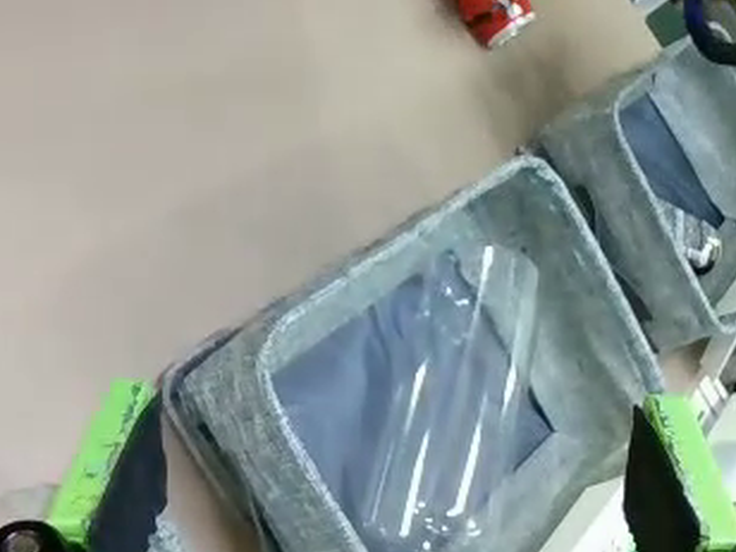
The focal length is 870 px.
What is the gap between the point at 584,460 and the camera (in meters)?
0.619

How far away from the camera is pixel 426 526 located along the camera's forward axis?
21.29 inches

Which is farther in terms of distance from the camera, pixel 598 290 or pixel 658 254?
pixel 658 254

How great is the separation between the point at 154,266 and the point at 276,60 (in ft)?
0.627

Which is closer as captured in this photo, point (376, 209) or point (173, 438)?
point (173, 438)

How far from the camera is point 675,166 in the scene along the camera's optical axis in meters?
0.851

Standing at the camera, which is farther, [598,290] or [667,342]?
[667,342]

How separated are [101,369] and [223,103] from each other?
204 mm

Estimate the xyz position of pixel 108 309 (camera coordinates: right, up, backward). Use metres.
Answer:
(-0.147, -0.020, -0.478)

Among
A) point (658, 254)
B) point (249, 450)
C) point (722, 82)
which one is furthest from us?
point (722, 82)

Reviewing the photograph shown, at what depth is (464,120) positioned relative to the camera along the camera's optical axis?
0.699 meters

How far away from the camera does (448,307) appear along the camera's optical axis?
0.611 meters

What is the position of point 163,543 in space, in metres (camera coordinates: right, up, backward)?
(-0.084, -0.113, -0.345)

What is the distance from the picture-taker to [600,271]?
22.86 inches

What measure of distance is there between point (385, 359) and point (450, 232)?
106 mm

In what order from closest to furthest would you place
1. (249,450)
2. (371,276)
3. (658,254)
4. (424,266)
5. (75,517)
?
(75,517)
(249,450)
(371,276)
(424,266)
(658,254)

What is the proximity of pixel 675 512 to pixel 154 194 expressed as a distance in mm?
443

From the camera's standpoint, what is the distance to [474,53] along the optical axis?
736 millimetres

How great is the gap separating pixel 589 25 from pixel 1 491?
72.3cm

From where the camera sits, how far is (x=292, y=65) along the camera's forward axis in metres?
0.614

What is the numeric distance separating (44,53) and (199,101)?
0.109 meters

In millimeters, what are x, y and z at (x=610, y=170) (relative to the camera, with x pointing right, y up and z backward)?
(191, 80, -660)

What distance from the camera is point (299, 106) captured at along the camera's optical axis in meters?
0.605
